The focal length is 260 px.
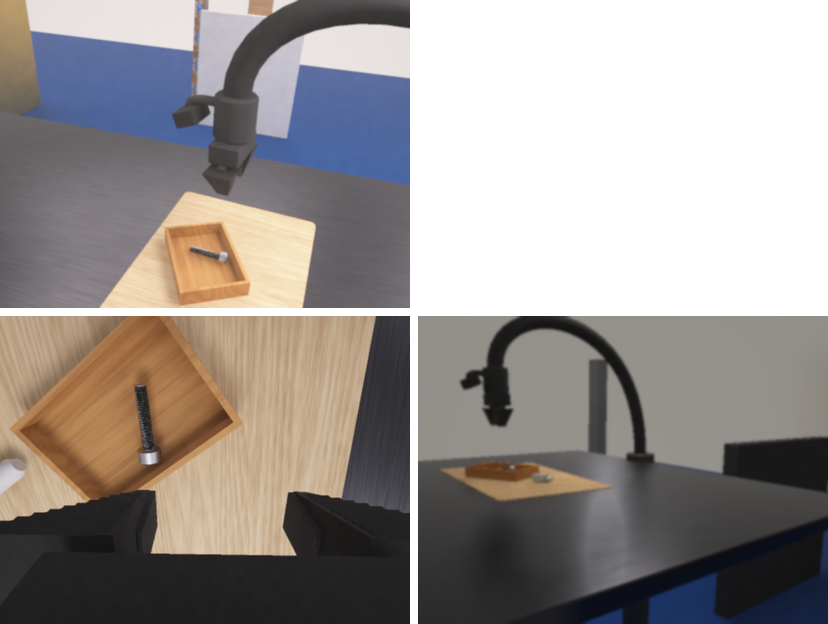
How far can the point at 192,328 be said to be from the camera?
18.1 cm

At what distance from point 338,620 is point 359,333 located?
20.7cm

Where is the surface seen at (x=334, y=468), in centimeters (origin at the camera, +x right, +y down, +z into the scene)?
(11.1, -0.1, 22.8)

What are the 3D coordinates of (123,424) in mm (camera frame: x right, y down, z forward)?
(-66, -37, 205)

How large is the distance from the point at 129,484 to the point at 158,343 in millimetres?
118

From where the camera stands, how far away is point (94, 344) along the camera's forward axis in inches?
7.19

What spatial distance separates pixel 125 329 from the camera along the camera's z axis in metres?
0.16

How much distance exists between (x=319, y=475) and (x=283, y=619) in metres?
0.21

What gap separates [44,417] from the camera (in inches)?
7.90

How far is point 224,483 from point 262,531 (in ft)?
0.21

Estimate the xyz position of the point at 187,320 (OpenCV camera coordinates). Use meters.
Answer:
(-0.012, -0.104, 0.178)

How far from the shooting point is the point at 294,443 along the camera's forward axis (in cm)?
21.8

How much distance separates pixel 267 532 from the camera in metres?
0.26

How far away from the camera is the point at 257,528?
0.25m

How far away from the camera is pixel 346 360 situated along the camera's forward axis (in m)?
0.19

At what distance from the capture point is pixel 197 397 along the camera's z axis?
197 mm

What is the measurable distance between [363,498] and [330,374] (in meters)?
0.12
